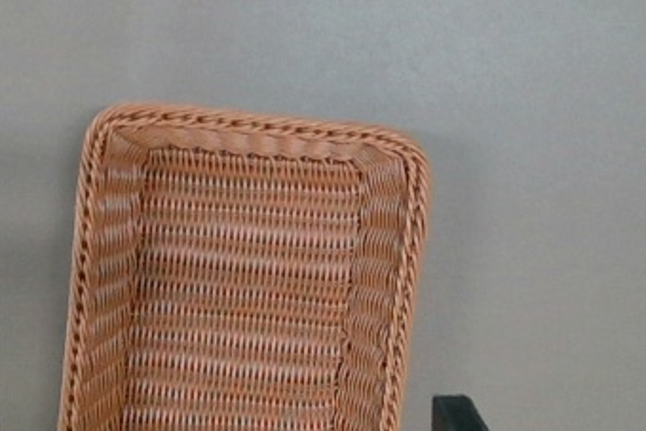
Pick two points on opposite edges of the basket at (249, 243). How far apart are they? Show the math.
True size ~ 24.0 cm
Edge pixels: (67, 329), (404, 358)
Size in pixels = sqrt((404 - 67)**2 + (358 - 329)**2) = 338 px
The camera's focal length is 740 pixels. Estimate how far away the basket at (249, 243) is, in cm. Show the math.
Distance = focal length * true size / size in pixels = 740 * 24.0 / 338 = 52.5 cm
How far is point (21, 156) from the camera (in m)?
0.568
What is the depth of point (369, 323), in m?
0.549
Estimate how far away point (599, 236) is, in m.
0.573
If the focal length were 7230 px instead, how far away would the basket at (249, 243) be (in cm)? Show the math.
Distance = focal length * true size / size in pixels = 7230 * 24.0 / 338 = 513.4 cm
